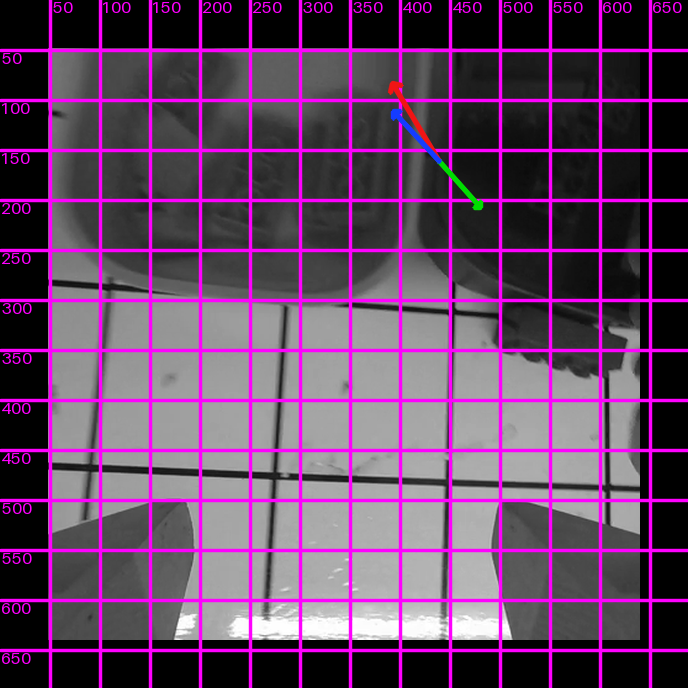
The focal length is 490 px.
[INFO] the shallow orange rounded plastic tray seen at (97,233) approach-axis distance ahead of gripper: 6.1 inches.
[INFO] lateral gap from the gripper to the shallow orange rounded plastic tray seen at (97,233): 4.4 inches to the left.
